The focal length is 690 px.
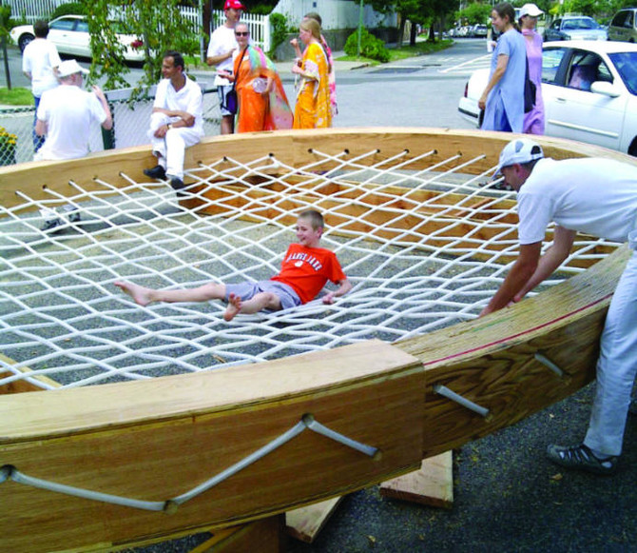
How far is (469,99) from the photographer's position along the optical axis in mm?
8219

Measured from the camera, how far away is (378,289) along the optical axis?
3.17 m

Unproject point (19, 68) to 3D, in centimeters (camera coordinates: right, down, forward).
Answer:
(-810, -564, 1878)

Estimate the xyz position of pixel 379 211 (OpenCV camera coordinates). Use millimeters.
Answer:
(454, -479, 5137)

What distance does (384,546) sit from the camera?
2293mm

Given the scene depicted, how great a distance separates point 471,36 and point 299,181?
190ft

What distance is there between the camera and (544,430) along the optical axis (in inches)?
116

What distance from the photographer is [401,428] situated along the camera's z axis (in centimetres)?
175

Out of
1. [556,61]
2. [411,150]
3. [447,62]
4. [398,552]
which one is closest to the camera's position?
[398,552]

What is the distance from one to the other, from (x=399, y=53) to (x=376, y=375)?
2877 cm

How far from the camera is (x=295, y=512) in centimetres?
233

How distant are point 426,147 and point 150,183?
6.01ft

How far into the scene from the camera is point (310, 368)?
5.44 ft

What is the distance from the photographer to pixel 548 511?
2.45 meters

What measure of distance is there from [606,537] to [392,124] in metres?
8.34

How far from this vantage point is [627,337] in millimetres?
2262

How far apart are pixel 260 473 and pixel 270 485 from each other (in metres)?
0.05

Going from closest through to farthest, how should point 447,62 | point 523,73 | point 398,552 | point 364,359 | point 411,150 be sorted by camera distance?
1. point 364,359
2. point 398,552
3. point 411,150
4. point 523,73
5. point 447,62

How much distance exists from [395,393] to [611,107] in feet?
20.8

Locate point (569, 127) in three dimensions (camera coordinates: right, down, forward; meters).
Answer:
(2.65, -1.58, 7.32)

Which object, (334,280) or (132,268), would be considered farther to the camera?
(132,268)

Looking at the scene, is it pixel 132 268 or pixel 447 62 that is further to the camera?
pixel 447 62

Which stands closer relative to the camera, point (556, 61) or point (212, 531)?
point (212, 531)
